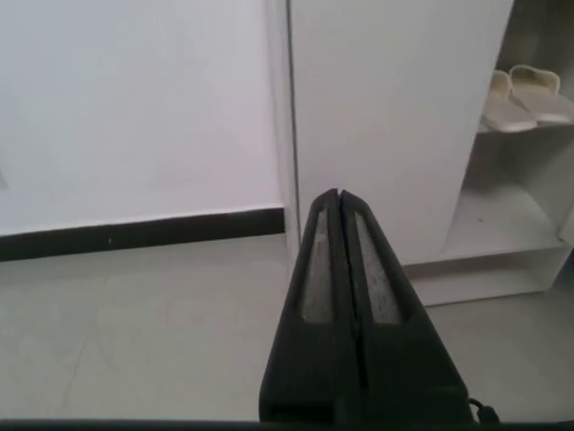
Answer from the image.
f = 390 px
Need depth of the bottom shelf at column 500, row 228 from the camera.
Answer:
80.1 centimetres
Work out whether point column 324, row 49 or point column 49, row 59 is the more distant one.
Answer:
point column 49, row 59
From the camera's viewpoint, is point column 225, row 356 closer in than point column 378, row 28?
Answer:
nope
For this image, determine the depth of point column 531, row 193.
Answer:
86.5 centimetres
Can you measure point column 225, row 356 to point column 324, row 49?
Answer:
60.9 centimetres
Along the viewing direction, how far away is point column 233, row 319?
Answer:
86.1 centimetres
